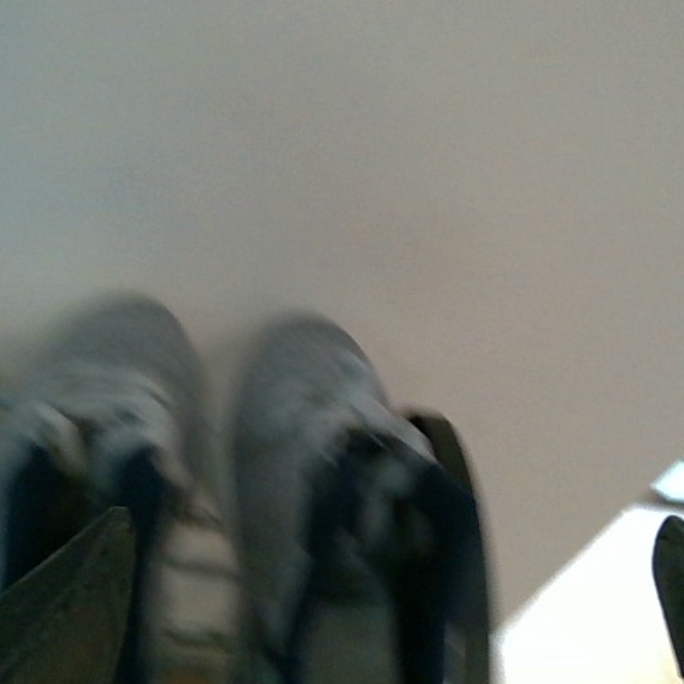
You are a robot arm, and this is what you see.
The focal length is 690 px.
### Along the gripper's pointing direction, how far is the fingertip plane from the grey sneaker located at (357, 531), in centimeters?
9.3cm.

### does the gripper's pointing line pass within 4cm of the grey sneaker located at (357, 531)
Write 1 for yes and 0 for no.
0

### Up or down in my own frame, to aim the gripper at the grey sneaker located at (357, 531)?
Down.

